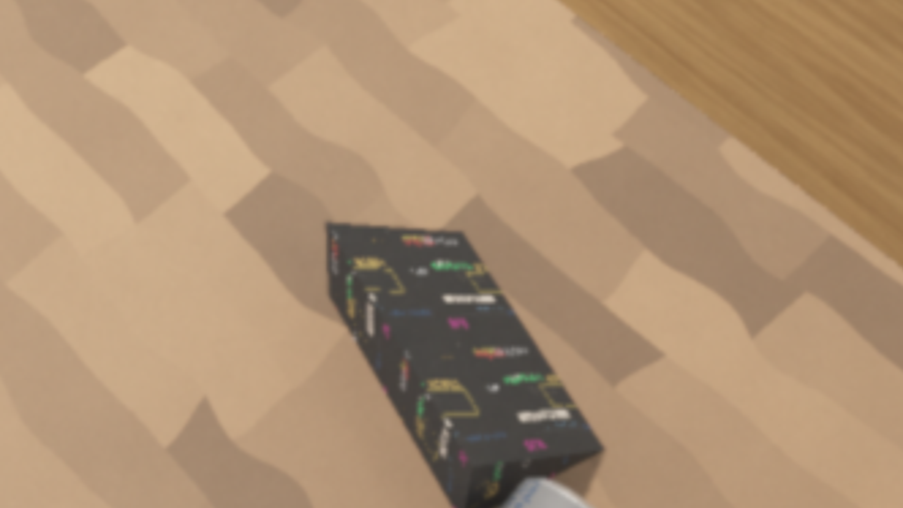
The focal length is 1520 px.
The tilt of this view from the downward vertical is 29 degrees.
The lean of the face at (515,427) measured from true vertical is 46 degrees.
